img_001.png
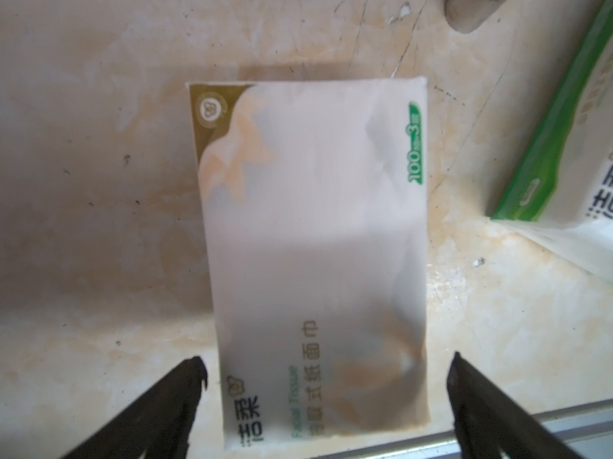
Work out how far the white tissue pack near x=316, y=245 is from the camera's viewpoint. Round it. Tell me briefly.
Close to 9 centimetres.
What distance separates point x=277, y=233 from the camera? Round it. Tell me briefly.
Somewhere near 9 centimetres.
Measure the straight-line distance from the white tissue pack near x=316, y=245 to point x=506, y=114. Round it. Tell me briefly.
roughly 14 centimetres
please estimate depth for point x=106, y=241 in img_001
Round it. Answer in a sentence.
It's 15 centimetres away.
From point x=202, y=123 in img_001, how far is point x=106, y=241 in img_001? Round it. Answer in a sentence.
It's about 10 centimetres.
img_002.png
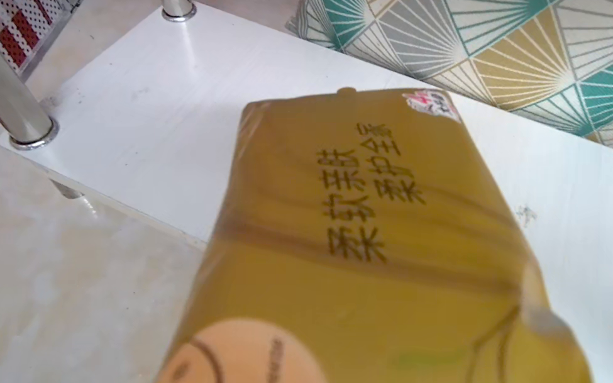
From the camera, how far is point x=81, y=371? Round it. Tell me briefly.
About 32 centimetres from the camera.
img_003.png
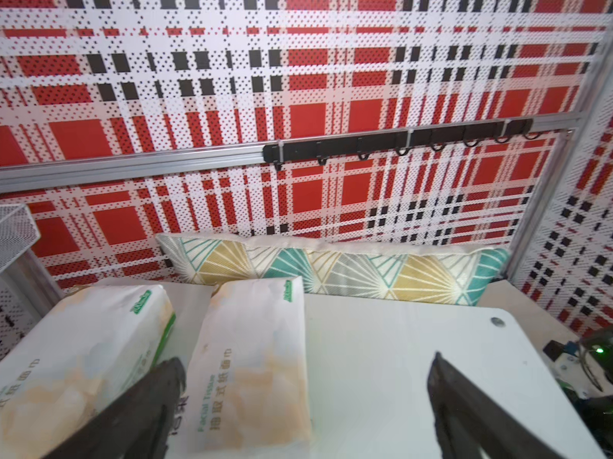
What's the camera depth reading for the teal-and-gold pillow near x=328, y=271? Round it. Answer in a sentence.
It's roughly 33 centimetres from the lens.
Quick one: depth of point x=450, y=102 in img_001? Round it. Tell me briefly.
Maybe 14 centimetres.
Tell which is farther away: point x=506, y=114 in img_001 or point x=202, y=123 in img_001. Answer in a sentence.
It would be point x=506, y=114 in img_001.
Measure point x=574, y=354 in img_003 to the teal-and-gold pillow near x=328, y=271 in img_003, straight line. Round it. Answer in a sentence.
It comes to 46 centimetres.
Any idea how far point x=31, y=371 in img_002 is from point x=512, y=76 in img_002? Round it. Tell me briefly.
38 centimetres or so.
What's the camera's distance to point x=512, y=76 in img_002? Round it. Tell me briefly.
Roughly 30 centimetres.
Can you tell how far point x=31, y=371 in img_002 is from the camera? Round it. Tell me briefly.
Maybe 32 centimetres.
